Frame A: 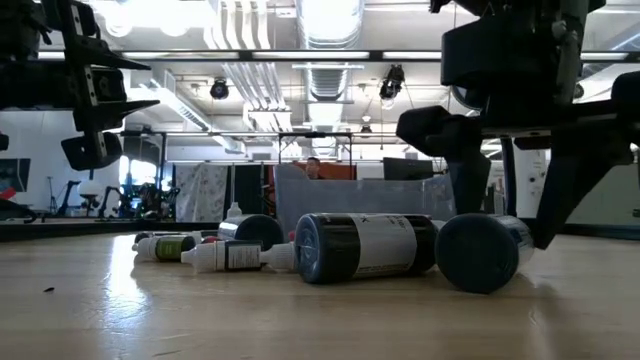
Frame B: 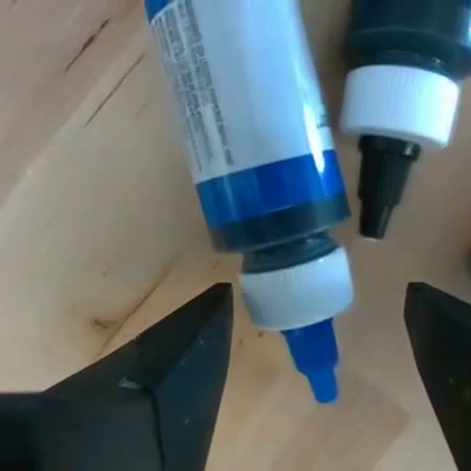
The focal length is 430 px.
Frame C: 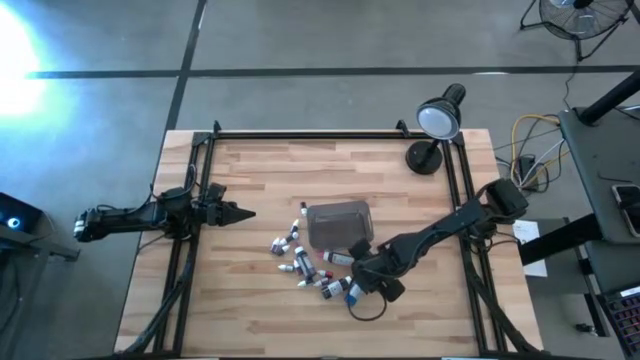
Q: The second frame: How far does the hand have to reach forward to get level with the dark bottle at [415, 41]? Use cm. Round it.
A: 1 centimetre
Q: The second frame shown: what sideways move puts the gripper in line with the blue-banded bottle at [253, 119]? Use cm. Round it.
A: left: 2 centimetres
